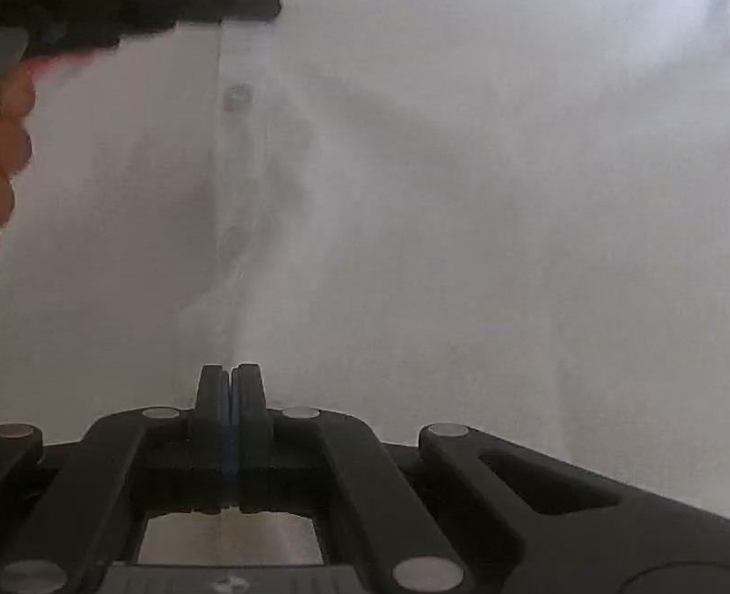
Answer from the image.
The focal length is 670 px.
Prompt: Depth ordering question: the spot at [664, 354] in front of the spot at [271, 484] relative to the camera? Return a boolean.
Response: False

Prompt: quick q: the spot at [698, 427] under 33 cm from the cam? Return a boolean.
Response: True

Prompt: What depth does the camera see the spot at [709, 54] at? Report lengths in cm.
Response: 24.4 cm.

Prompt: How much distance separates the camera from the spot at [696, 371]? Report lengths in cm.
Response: 16.4 cm.

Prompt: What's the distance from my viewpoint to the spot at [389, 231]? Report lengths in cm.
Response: 23.1 cm.

